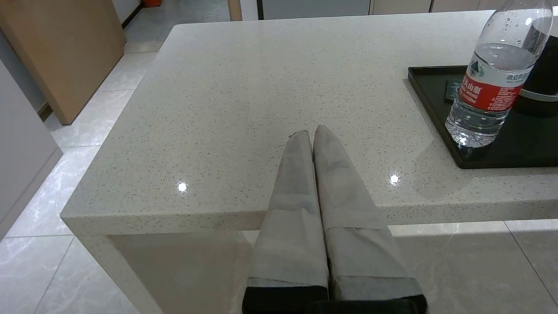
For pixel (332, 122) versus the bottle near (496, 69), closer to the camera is the bottle near (496, 69).
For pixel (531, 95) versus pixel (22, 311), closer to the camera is pixel (531, 95).
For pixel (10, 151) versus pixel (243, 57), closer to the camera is pixel (243, 57).
